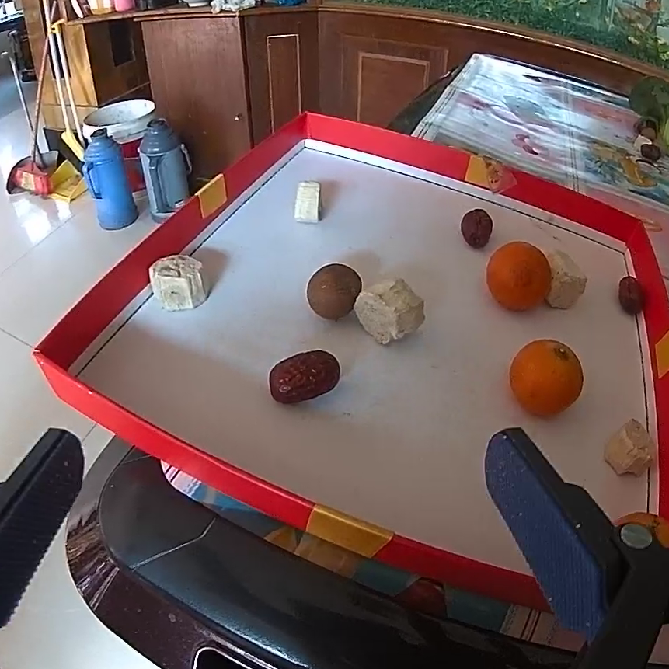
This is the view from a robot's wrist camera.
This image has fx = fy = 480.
viewer distance to the brown round fruit at (332, 288) (m): 0.207
the orange at (544, 376) depth (m): 0.166
the brown round fruit at (332, 288) to the orange at (544, 376) dist (m): 0.097
width (the brown round fruit at (332, 288)) (m): 0.022
the red-rimmed white tray distance to camera (m): 0.165
